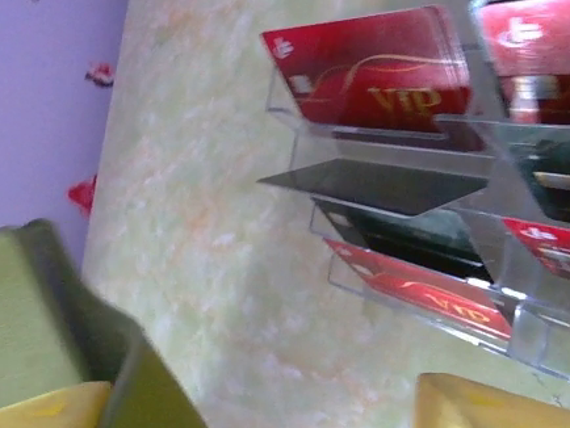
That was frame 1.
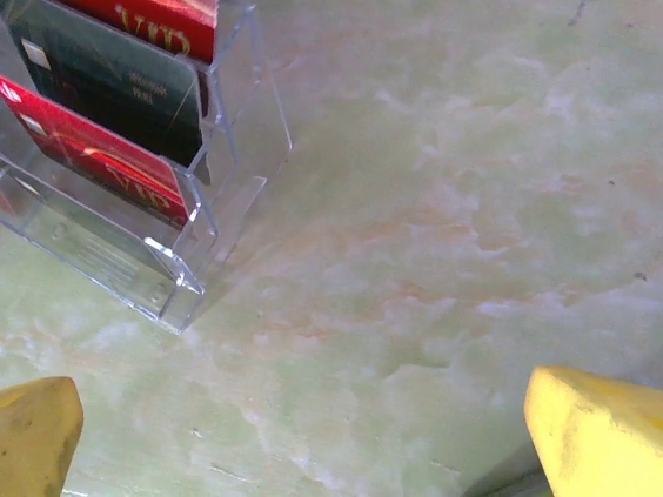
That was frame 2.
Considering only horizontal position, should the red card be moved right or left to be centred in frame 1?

left

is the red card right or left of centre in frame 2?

left

